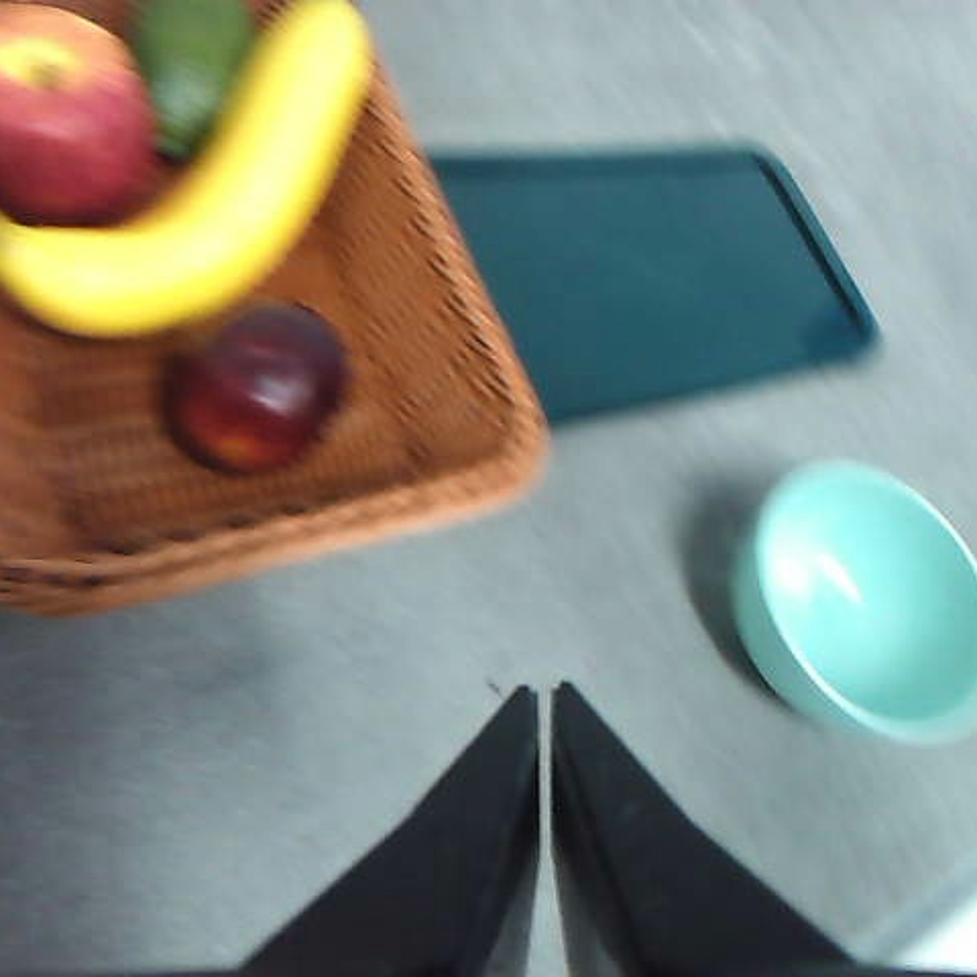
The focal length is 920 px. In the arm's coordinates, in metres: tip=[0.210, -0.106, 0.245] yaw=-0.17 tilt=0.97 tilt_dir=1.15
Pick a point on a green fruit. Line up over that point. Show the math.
Green fruit: at (192, 62)
Spot straight below the gripper: (322, 933)
Gap right in the image ≈ -0.099 m
Gap up in the image ≈ 0.302 m
Image right, in the arm's axes = (cos(yaw), sin(yaw)) = (cos(-0.17), sin(-0.17)) = (0.986, -0.169)
Image up, in the arm's axes = (-sin(yaw), cos(yaw)) = (0.169, 0.986)
Move = gap right * image right + gap up * image up = -0.099 * (0.986, -0.169) + 0.302 * (0.169, 0.986) = (-0.047, 0.315) m
Goal = tip + move = (0.210, -0.106) + (-0.047, 0.315) = (0.163, 0.209) m
Distance to move = sqrt((-0.047)^2 + 0.315^2) = 0.318 m
Lined up already (within 0.02 m)? 0.318 >= 0.02, so no
